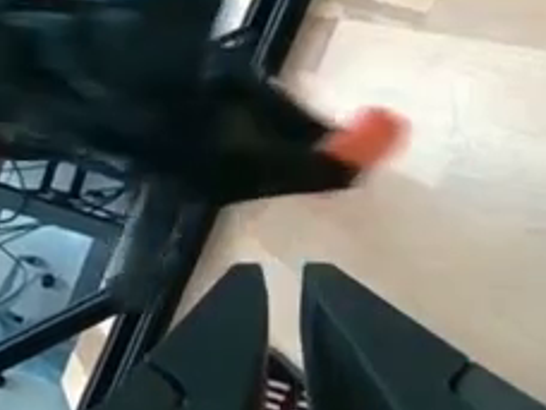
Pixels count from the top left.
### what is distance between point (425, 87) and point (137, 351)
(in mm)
about 354 mm

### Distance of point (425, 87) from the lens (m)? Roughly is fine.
about 0.51 m

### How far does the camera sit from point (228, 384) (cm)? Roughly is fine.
about 7 cm

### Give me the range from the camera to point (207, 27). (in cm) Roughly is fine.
about 32 cm

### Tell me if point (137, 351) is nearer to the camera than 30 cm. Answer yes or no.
no

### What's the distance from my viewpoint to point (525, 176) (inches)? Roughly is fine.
about 17 in

